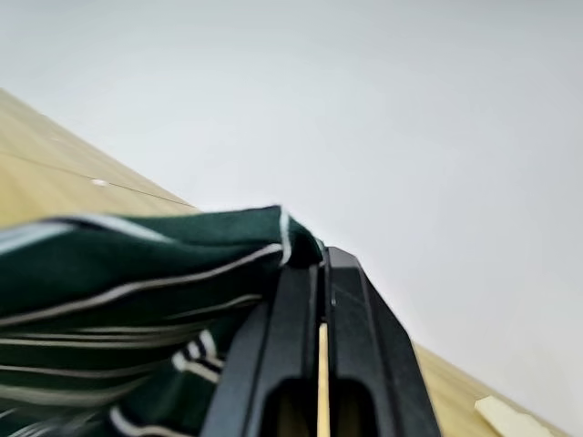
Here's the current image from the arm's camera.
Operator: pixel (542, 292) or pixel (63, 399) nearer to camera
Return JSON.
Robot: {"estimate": "pixel (63, 399)"}
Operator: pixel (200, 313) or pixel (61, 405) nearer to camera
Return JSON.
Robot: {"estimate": "pixel (200, 313)"}
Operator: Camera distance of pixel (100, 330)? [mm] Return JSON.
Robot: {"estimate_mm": 85}
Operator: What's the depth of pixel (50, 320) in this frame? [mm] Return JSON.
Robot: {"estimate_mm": 82}
